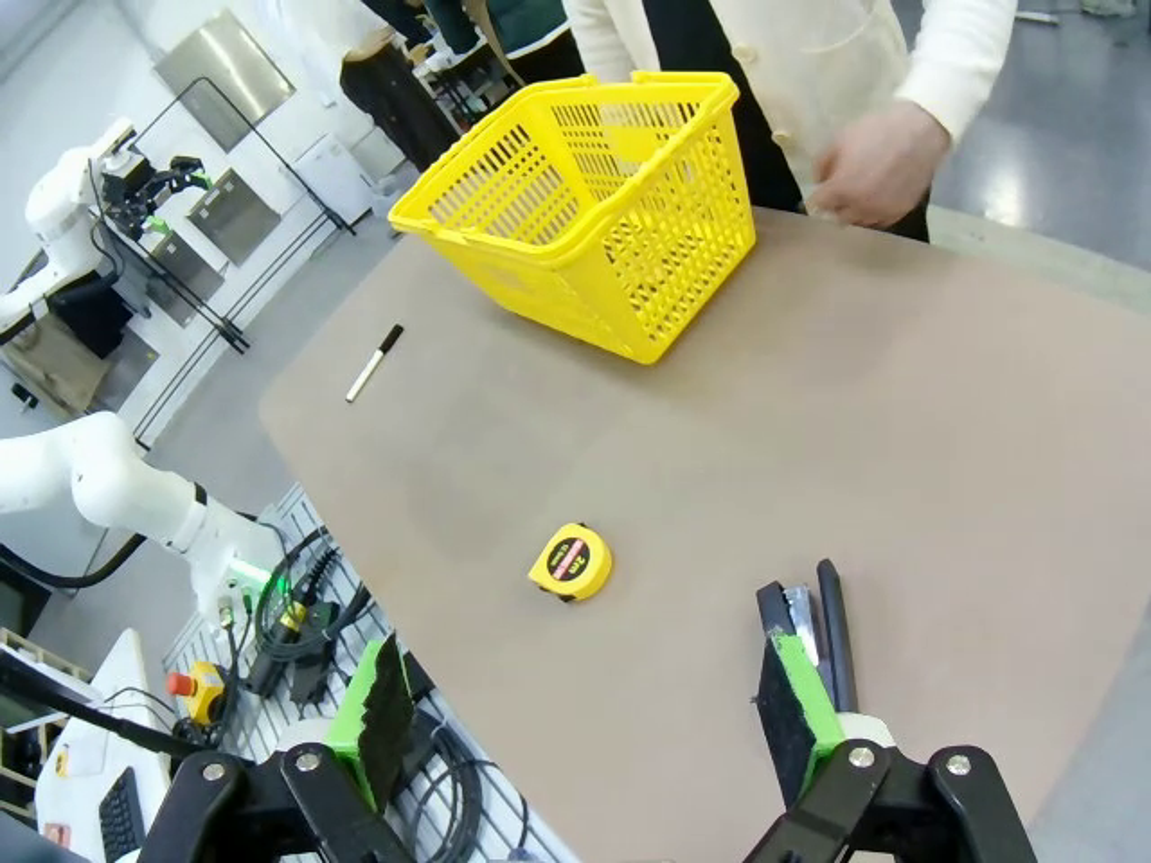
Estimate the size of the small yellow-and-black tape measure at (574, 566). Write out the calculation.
True size ≈ 5.9 cm
Endpoints: (556, 594), (597, 533)
Apparent size = √((597 − 556)² + (594 − 533)²) = 73 px
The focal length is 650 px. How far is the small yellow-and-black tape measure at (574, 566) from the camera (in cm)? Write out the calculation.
Depth = focal length × true size / apparent size = 650 × 5.9 / 73 = 52.5 cm
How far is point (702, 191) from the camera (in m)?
0.540
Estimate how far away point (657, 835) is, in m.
0.382
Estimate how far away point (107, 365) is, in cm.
360.0
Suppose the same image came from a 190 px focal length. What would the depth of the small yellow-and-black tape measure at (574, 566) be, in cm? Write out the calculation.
Depth = focal length × true size / apparent size = 190 × 5.9 / 73 = 15.4 cm
